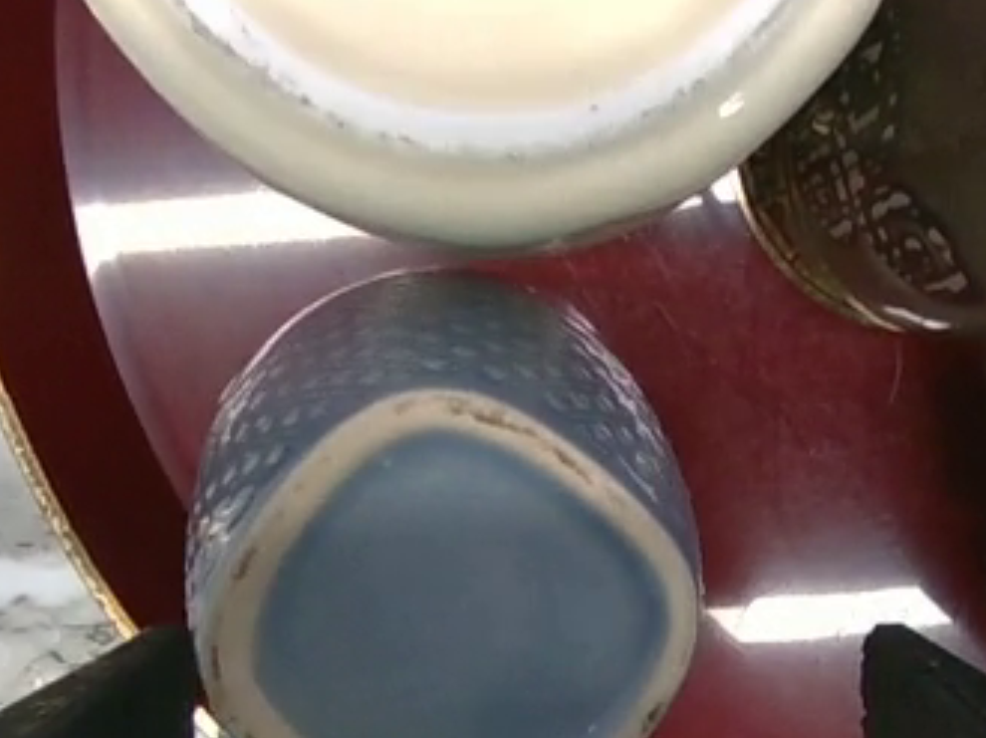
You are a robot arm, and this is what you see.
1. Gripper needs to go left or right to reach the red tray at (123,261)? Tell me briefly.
left
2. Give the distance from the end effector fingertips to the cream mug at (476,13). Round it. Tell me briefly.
0.08 metres away.
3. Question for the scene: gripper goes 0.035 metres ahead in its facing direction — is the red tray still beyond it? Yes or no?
yes
